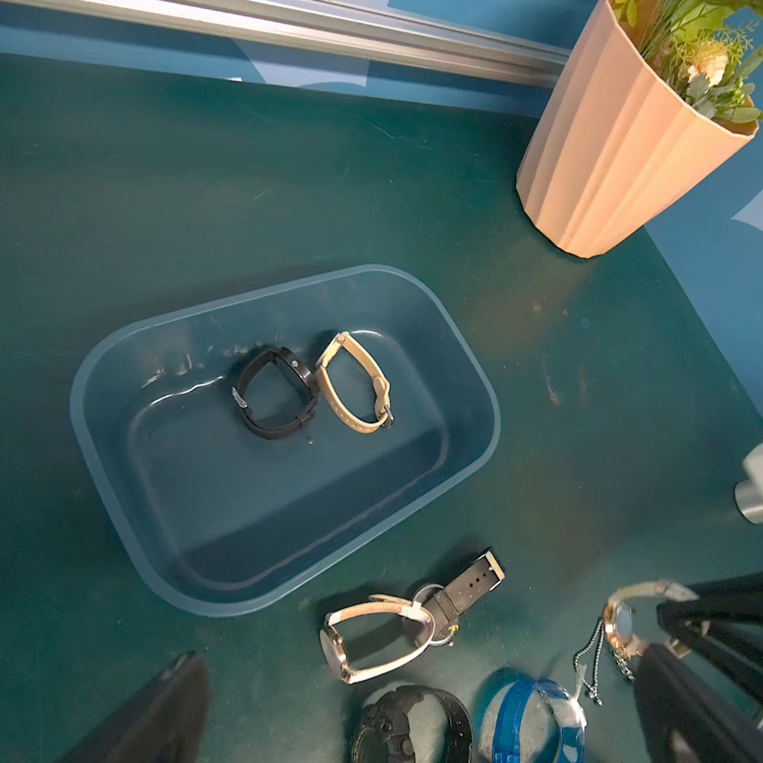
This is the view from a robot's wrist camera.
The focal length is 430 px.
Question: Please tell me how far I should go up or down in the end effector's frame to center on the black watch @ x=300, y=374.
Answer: 0.027 m down

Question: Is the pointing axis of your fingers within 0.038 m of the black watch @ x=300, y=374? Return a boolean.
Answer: False

